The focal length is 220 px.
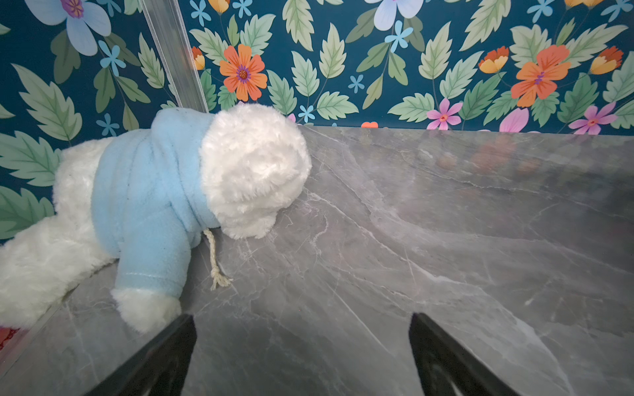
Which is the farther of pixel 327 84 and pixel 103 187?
pixel 327 84

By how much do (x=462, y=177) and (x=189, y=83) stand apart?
48.6 cm

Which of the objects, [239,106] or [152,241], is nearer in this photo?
[152,241]

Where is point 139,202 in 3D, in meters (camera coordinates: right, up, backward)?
(-0.122, -0.002, -0.162)

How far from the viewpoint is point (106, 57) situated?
0.29 m

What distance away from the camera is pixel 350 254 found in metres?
0.22

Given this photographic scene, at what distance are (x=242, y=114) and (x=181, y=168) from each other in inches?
2.43

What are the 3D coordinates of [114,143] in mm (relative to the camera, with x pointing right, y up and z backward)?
(-156, 43, -179)

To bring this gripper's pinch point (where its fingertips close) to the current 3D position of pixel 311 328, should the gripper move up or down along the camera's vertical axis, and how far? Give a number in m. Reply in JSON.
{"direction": "down", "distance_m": 0.044}

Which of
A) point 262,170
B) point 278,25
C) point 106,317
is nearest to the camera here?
point 262,170

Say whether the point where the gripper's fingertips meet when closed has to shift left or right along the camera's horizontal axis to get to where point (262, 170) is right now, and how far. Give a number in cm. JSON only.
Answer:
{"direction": "left", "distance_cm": 3.1}

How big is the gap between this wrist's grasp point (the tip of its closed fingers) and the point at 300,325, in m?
0.09

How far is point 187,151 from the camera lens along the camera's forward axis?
0.550ft

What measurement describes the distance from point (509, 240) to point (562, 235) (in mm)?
58

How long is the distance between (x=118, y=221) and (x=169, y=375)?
5.22 inches

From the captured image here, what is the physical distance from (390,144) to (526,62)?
0.24 m

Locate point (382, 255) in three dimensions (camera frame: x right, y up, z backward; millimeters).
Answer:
(74, -51, -216)

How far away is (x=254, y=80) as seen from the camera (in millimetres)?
412

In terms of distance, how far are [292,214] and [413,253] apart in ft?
0.43

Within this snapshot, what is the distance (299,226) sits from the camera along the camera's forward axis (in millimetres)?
243

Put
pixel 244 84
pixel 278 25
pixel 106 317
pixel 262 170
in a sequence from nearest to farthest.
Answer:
pixel 262 170 < pixel 106 317 < pixel 278 25 < pixel 244 84

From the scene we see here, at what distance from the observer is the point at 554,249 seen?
21.4 cm

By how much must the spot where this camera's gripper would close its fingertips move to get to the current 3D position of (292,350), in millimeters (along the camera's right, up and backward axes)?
(-11, -54, -67)

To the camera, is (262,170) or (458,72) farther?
(458,72)

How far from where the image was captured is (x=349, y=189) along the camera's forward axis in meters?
0.29

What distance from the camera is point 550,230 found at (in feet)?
0.76

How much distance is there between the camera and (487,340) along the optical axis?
0.16 metres
